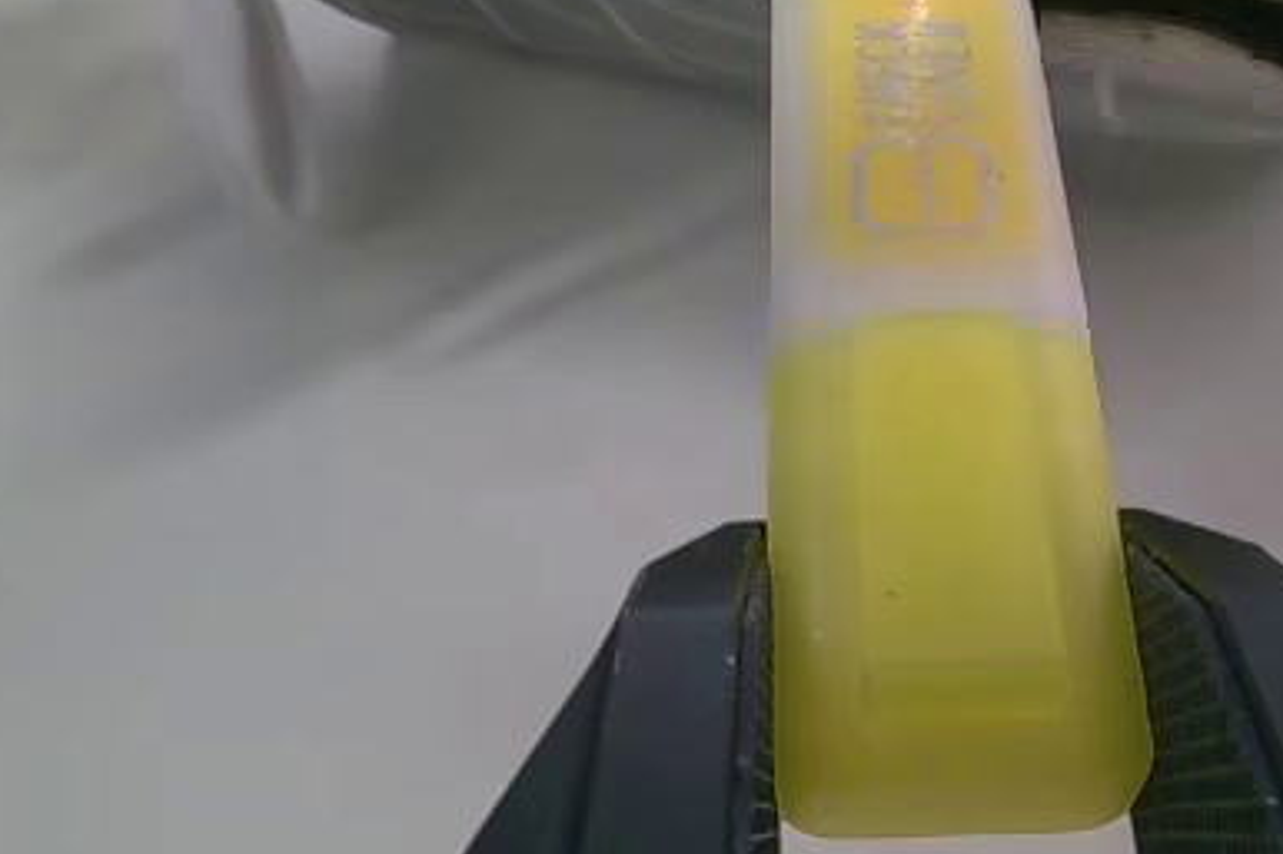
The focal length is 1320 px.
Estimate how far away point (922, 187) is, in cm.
10.7
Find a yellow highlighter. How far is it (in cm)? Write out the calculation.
Location: (915, 357)
Edge pixels: (774, 328), (1086, 317)
Size in pixels = sqrt((1086 - 774)^2 + (328 - 317)^2) = 312 px
Real size ≈ 2.4 cm
Depth = focal length * real size / size in pixels = 1320 * 2.4 / 312 = 10.2 cm
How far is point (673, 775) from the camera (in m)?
0.07
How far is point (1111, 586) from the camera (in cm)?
8.8
